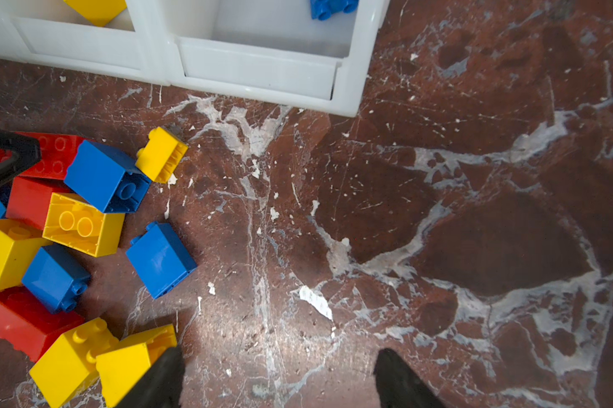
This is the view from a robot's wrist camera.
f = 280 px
<question>Would a small rightward shift of the gripper, as seen by the wrist camera, take it away from or toward the red lego @ <12, 313>?</question>
<answer>Away from</answer>
<question>If this photo were rotated 90 degrees clockwise, would the yellow brick @ <9, 243> end up nearer the top or bottom?</question>
<answer>Top</answer>
<question>Which has less clearance from the photo's top edge, the blue brick @ <57, 279> or the blue lego @ <104, 176>?</question>
<answer>The blue lego</answer>
<question>Suppose a hand passes sideways just in front of the lens, blocking the red lego @ <12, 313> earlier than the blue lego @ <104, 176>. From which side, left or right, did it enter?</question>
<answer>Left</answer>
<question>Working up from the photo's lower edge, would the yellow brick @ <9, 243> be met later than the blue lego @ <104, 176>?</question>
<answer>No</answer>
<question>Which half of a non-mirrored copy of this photo contains the yellow brick @ <9, 243>, right or left?</question>
<answer>Left</answer>
